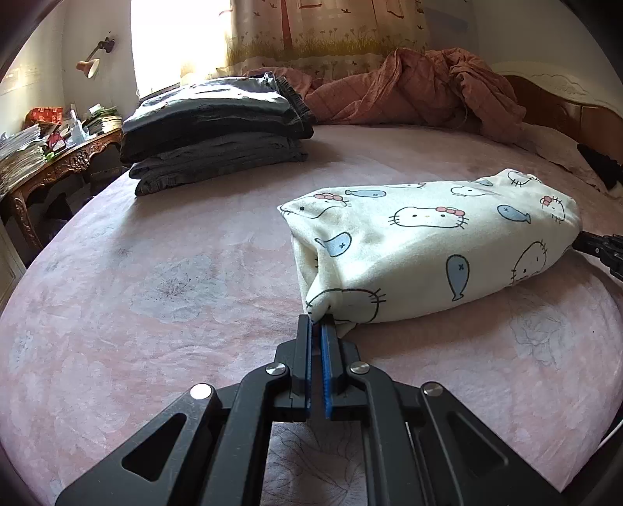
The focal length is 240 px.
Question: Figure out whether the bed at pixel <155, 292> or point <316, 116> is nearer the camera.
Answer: bed at pixel <155, 292>

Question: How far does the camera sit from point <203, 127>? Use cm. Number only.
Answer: 30.4

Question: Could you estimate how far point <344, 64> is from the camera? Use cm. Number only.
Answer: 93.1

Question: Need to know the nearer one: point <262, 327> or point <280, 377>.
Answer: point <280, 377>

